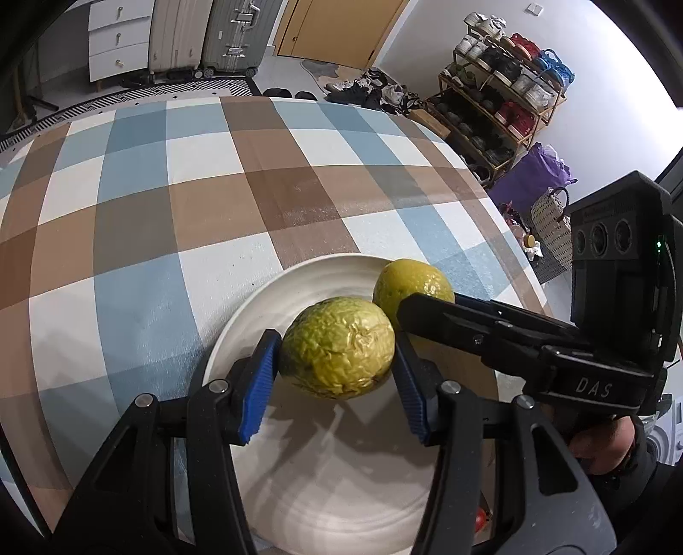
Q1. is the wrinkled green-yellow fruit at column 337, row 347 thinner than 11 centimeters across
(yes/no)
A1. Yes.

